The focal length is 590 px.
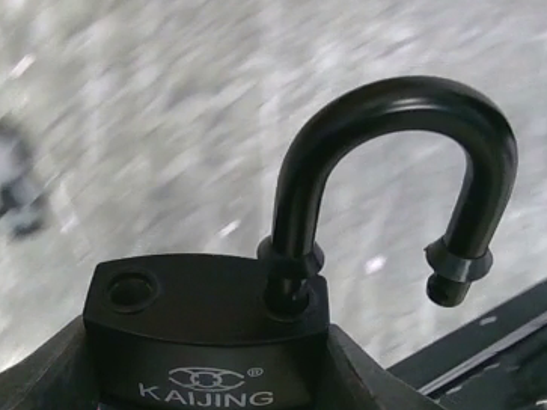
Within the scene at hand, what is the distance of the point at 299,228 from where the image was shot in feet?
0.37

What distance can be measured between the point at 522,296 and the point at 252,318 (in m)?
0.39

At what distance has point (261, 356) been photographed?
0.12 metres

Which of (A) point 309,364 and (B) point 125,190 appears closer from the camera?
(A) point 309,364

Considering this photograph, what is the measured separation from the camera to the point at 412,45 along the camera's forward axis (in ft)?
1.33

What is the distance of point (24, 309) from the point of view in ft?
1.00

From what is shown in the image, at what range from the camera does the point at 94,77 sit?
0.32m

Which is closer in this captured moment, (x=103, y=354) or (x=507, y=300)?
(x=103, y=354)

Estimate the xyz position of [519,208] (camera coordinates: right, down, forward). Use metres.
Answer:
(0.182, 0.004, 0.448)

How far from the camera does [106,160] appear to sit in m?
0.32

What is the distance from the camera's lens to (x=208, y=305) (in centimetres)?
12.5

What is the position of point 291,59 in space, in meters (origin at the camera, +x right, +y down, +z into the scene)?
(0.010, -0.087, 0.368)

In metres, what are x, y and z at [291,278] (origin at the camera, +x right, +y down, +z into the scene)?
(0.004, 0.015, 0.121)

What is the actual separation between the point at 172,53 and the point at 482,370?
314 millimetres

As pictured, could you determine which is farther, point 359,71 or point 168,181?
point 359,71

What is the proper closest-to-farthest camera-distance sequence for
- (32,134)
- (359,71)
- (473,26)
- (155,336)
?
(155,336) < (32,134) < (359,71) < (473,26)

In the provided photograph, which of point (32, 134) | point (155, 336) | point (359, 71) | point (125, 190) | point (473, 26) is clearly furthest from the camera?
point (473, 26)

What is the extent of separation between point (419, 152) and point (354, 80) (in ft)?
0.22

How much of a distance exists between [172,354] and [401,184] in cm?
30.5

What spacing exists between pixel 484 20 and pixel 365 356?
1.225 feet

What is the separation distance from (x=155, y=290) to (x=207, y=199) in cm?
22.2

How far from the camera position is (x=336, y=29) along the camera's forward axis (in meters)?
0.38

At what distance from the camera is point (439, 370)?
42.4cm
